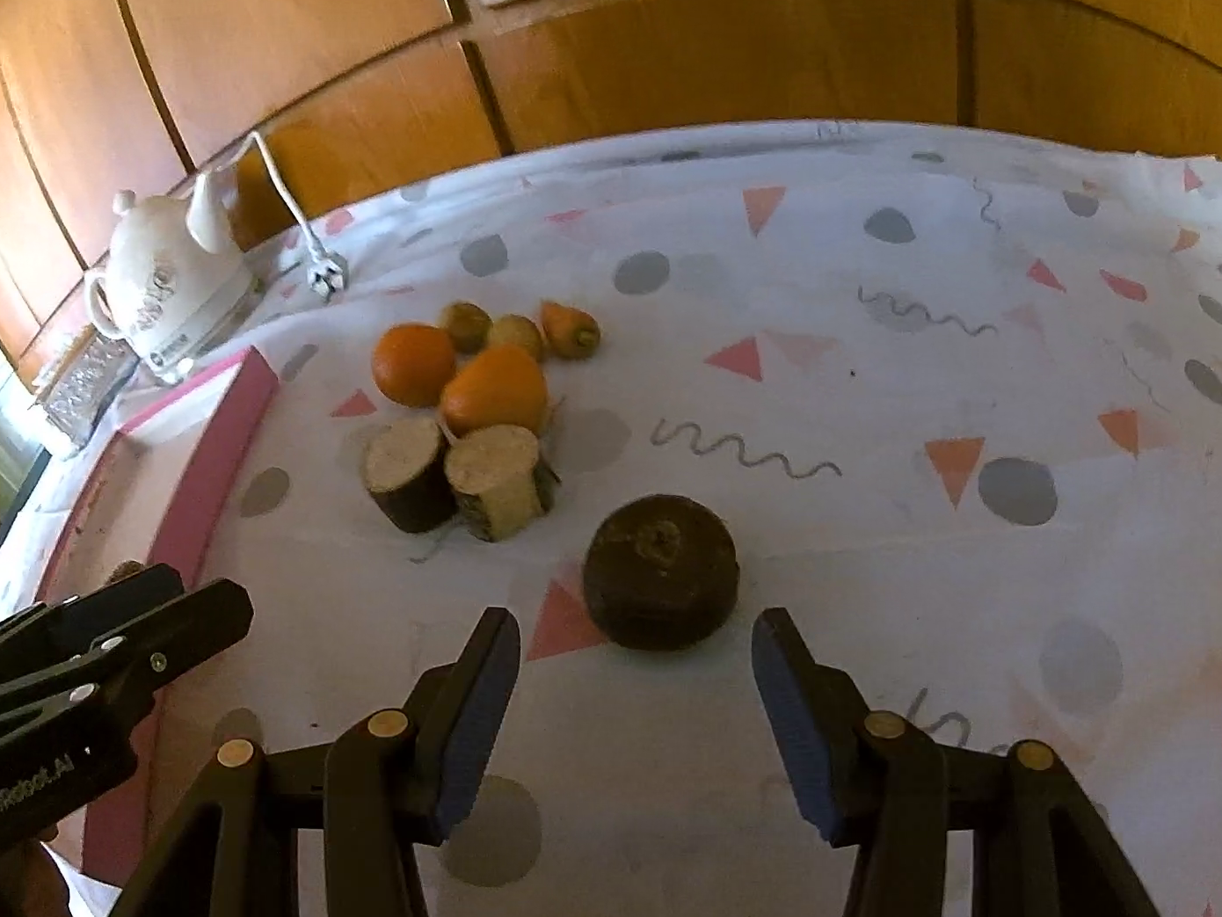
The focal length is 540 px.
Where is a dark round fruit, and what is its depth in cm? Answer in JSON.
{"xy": [660, 571], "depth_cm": 13.4}
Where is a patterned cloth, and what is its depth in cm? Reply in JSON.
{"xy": [955, 318], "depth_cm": 20.3}
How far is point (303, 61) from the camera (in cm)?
31.3
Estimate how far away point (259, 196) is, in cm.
41.8
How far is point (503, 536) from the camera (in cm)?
17.5
